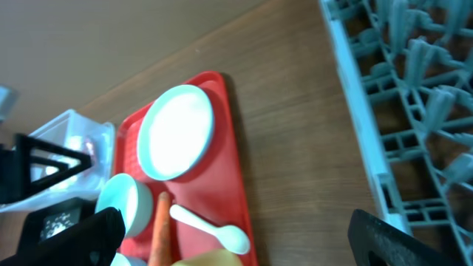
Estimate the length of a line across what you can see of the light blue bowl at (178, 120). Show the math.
Actual size ≈ 18.6 cm
Edge pixels: (153, 178), (198, 87)
Size in the image = √((198 − 153)² + (178 − 87)²) = 102 px
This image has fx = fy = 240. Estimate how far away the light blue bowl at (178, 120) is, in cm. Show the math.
Depth = focal length × actual size / size in the image = 240 × 18.6 / 102 = 43.8 cm
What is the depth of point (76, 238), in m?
0.069
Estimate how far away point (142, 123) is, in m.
0.532
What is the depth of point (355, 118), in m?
0.249
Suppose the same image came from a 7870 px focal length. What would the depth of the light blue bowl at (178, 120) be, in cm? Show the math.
Depth = focal length × actual size / size in the image = 7870 × 18.6 / 102 = 1435.1 cm
